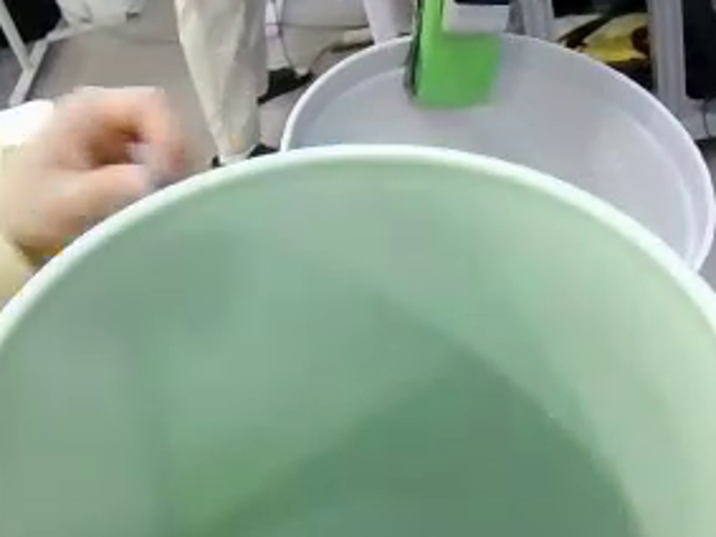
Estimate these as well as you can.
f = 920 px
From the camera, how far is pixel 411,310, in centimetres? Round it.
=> 13
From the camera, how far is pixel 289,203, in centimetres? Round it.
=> 12
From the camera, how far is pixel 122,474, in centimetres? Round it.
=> 12
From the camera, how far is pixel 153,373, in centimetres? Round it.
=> 12
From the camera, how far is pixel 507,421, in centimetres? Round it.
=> 13
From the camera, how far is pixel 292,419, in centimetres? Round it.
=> 13
